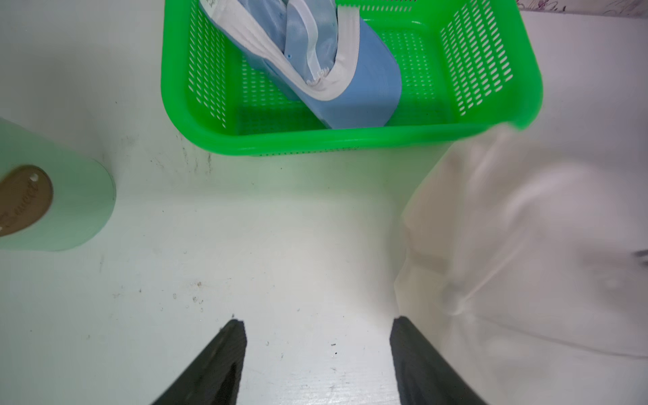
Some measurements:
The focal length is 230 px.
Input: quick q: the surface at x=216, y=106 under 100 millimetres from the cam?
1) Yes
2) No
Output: 2
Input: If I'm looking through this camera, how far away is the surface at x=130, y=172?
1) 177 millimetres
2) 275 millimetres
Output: 2
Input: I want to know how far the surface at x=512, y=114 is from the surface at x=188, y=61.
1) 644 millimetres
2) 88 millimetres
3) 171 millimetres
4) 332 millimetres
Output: 4
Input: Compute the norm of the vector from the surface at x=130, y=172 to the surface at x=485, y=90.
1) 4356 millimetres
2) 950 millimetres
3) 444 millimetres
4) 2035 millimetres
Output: 3
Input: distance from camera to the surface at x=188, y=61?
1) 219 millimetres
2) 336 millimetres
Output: 1
